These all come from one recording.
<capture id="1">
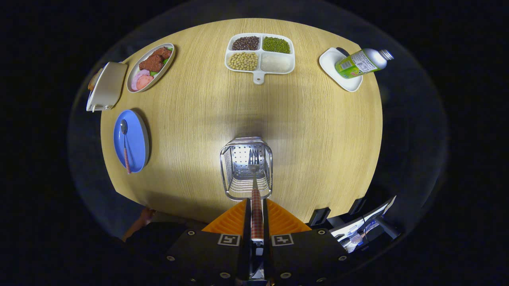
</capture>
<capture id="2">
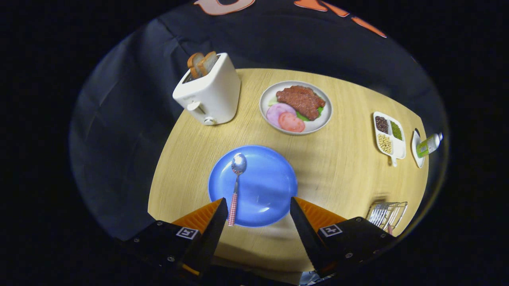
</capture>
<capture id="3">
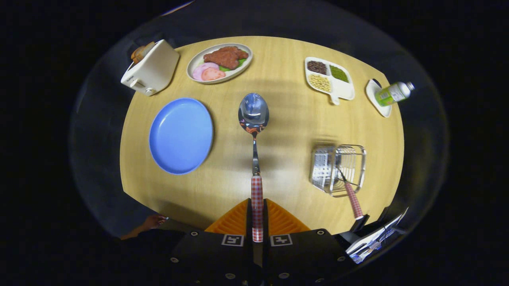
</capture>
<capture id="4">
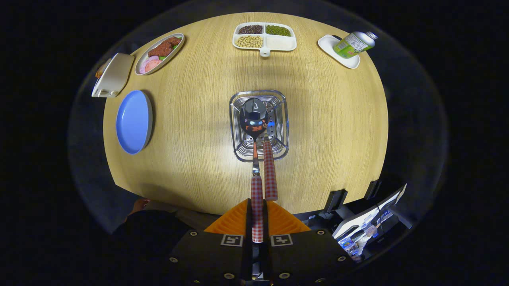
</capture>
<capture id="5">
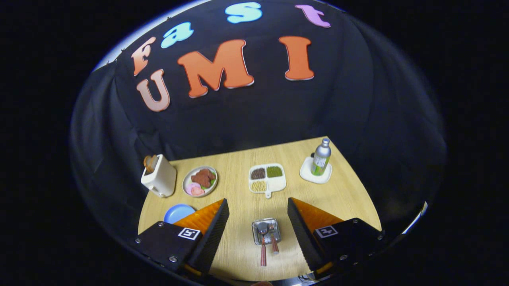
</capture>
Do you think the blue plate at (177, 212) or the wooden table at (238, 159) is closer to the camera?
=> The blue plate
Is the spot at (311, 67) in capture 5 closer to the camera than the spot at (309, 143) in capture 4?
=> No
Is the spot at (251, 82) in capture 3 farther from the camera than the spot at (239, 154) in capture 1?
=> Yes
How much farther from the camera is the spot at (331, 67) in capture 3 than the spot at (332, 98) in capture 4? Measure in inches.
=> 1.5 in
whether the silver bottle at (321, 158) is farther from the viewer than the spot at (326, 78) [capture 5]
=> No
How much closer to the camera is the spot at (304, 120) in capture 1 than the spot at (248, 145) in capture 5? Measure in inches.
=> 23.4 in
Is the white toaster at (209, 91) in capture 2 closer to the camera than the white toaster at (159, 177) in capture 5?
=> Yes
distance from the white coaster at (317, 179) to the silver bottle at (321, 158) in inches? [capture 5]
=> 4.8 in
